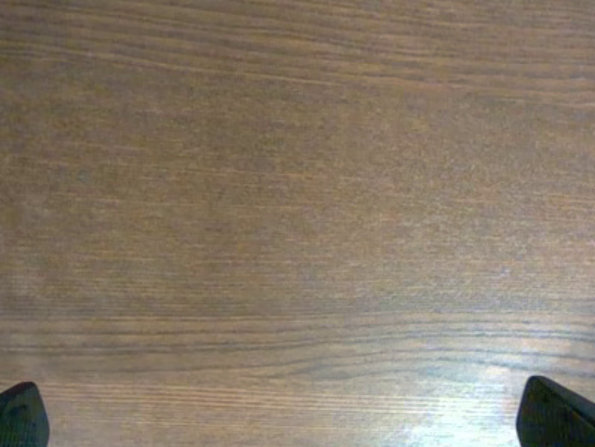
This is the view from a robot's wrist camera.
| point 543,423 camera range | 0.087 m |
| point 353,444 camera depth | 0.280 m |
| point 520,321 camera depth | 0.291 m |
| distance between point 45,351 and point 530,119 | 0.310 m |
